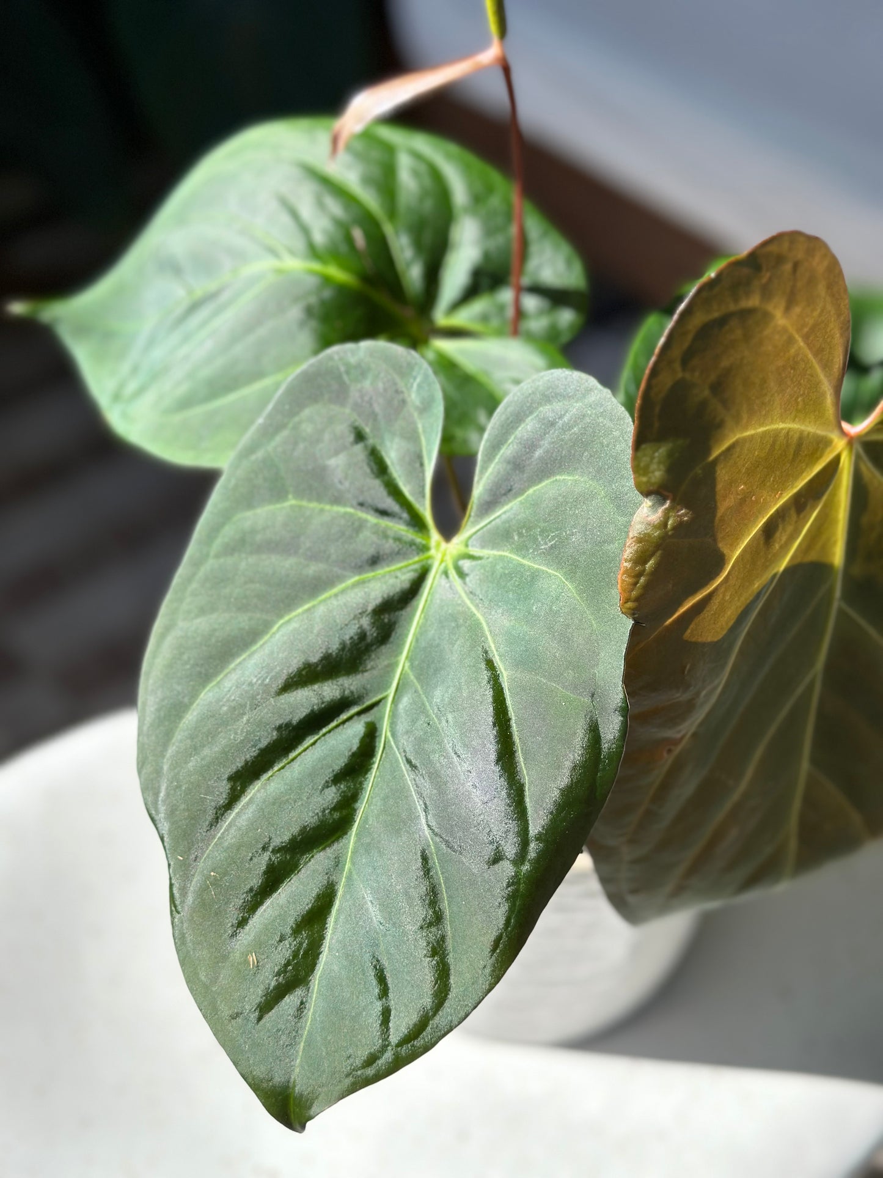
Please, the length of the heart-shaped leaf at (382, 714)?
=> 17.8 centimeters.
In actual size, not how it looks in the picture, is the bronze-colored leaf at (406, 92) or the pale green vein at (365, 798) bigger?
=> The pale green vein.
Before the grasp: does the heart-shaped leaf at (382, 714) fit within a 7 centimeters grip aperture?
=> No.
